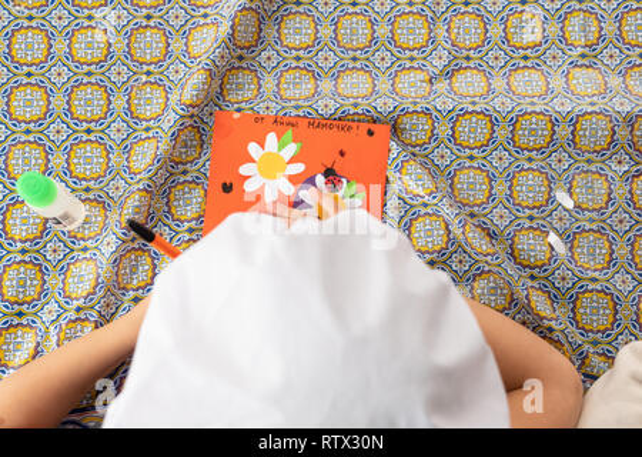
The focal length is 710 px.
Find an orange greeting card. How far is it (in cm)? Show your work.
Pixel: (294, 164)
Opposite edges: (210, 167), (387, 160)
Apparent size = √((387 − 210)² + (167 − 160)²) = 177 px
Actual size ≈ 15.8 cm
Distance = focal length × actual size / apparent size = 710 × 15.8 / 177 = 63.4 cm
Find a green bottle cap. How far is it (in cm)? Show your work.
Pixel: (36, 189)
Opposite edges: (19, 179), (54, 199)
Apparent size = √((54 − 19)² + (199 − 179)²) = 40 px
Actual size ≈ 3.3 cm
Distance = focal length × actual size / apparent size = 710 × 3.3 / 40 = 58.6 cm
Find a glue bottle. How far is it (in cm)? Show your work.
Pixel: (50, 200)
Opposite edges: (19, 177), (82, 222)
Apparent size = √((82 − 19)² + (222 − 177)²) = 77 px
Actual size ≈ 6.3 cm
Distance = focal length × actual size / apparent size = 710 × 6.3 / 77 = 58.1 cm
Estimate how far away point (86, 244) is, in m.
0.614
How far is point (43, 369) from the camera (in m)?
0.532
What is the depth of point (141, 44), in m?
0.649
